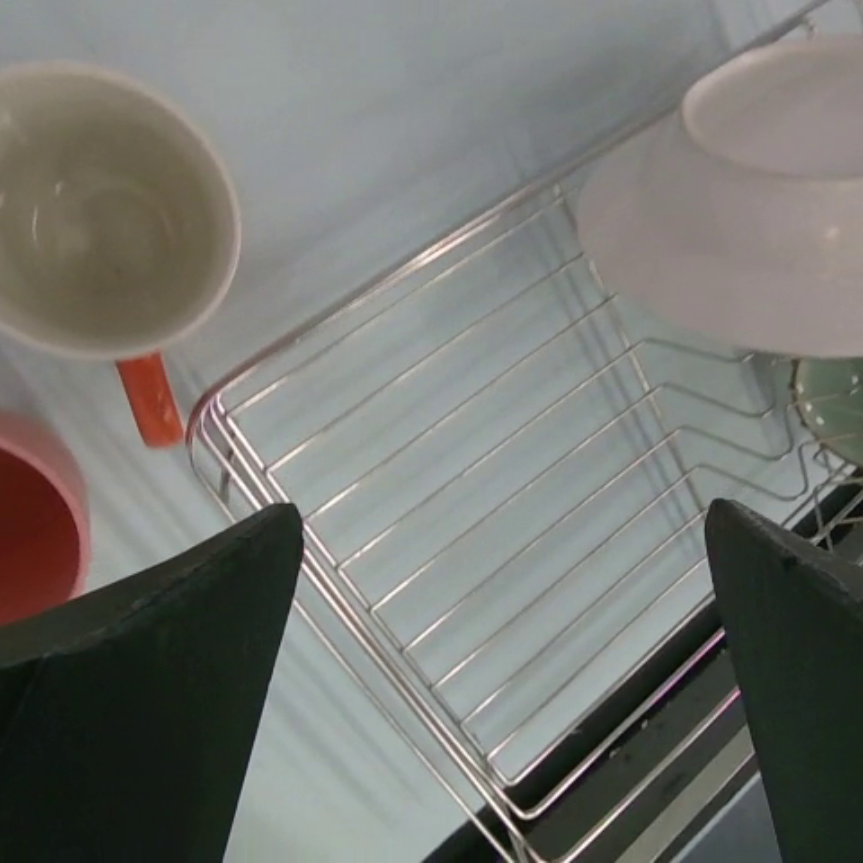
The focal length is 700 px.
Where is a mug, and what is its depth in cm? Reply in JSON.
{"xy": [85, 211], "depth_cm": 27.8}
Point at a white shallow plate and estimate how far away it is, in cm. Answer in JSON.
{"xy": [840, 198], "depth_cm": 24.0}
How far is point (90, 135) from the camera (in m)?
0.23
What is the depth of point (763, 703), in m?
0.12
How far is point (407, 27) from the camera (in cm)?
32.5
